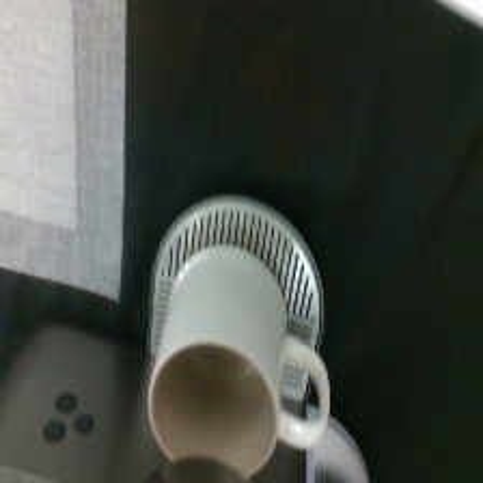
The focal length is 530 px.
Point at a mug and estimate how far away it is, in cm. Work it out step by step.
Position in the image: (214, 395)
Opposite edges: (160, 345), (327, 379)
Span in pixels = √((327 - 160)² + (379 - 345)²) = 170 px
Actual span ≈ 13.5 cm
Depth = focal length · actual span / span in pixels = 530 · 13.5 / 170 = 42.1 cm
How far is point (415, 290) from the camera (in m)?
0.45
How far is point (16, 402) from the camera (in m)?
0.43
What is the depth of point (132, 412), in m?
0.44
